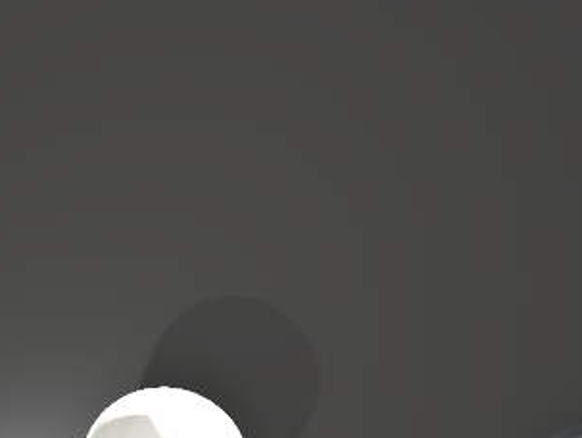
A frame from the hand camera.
Input: What's the camera depth reading for pixel (139, 379)? Tell me briefly.
Output: Estimated at 40.0 cm.
Input: Distance of pixel (285, 389) from the lens? Tell me briefly.
Output: Approximately 41.6 cm.
Input: If I'm looking through this camera, how far away is pixel (106, 369)? Answer in a sentence.
Output: Its depth is about 39.6 cm.
Input: Where along the depth axis is pixel (194, 41), counting from the camera? Tell me briefly.
Output: About 41.1 cm.
Input: Can you tell how far pixel (500, 154) is from the camera? Tell me briefly.
Output: Around 44.2 cm.
Input: the depth at pixel (223, 258)? Tell me briefly.
Output: Maybe 41.1 cm.
